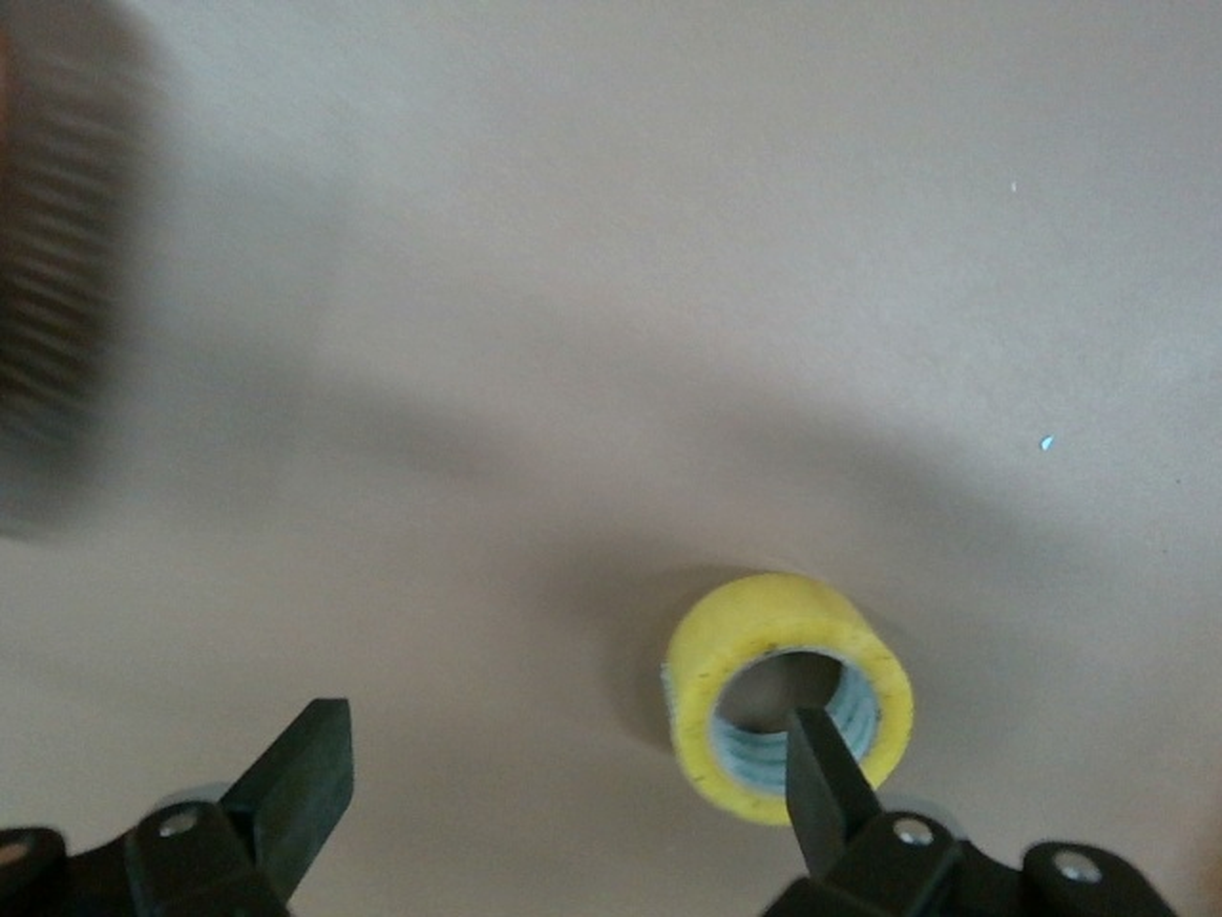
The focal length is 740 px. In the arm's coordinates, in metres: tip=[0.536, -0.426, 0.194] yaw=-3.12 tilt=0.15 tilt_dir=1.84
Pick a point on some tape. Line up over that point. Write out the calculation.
Tape: pixel (766, 616)
Where the gripper would land: (580, 503)
Error right in the picture ≈ 0.082 m
Error up in the picture ≈ -0.042 m
Picture right, in the arm's axes = (cos(yaw), sin(yaw)) = (cos(-3.12), sin(-3.12)) = (-1.000, -0.022)
Picture up, in the arm's axes = (-sin(yaw), cos(yaw)) = (0.022, -1.000)
Move = error right × picture right + error up × picture up = 0.082 × (-1.000, -0.022) + (-0.042) × (0.022, -1.000) = (-0.083, 0.040) m
Target = tip + move = (0.536, -0.426) + (-0.083, 0.040) = (0.453, -0.386) m
Length of the move = √((-0.083)² + 0.040²) = 0.092 m
Lined up already (within 0.02 m)? 0.092 ≥ 0.02, so no
